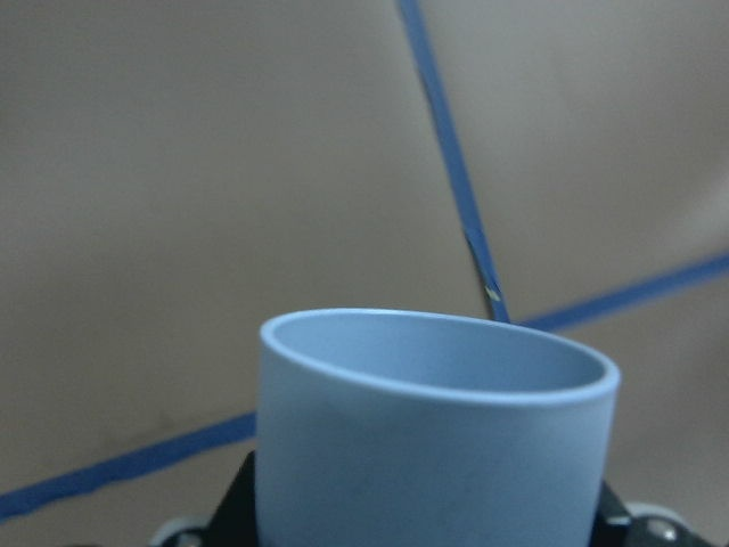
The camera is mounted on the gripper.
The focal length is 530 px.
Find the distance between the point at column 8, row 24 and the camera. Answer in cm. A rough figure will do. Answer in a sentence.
It's 19 cm away.
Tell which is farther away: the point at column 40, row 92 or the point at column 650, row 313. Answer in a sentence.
The point at column 650, row 313 is the farther one.
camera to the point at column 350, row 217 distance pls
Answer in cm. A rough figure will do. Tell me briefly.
Approximately 23 cm.
